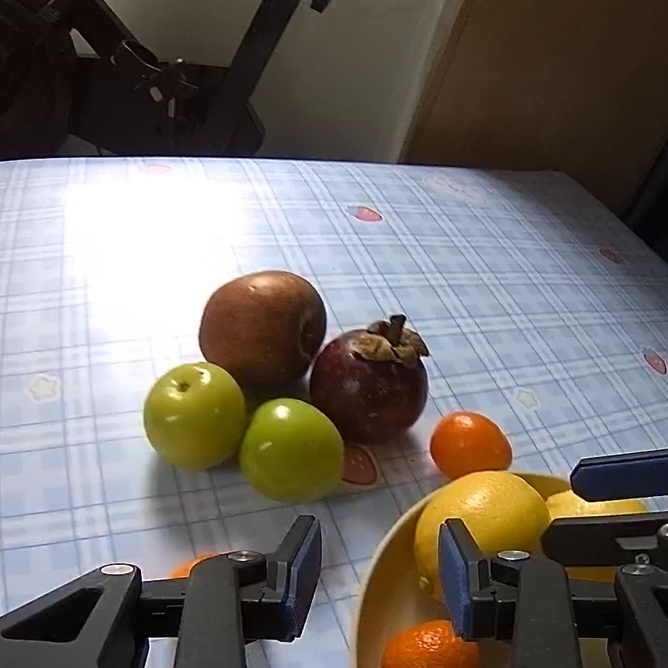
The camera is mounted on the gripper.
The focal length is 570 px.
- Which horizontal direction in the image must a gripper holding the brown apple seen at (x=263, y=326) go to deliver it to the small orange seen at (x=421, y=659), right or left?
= right
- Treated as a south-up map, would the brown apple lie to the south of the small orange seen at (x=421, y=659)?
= yes
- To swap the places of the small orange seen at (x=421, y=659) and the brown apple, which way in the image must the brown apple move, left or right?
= right
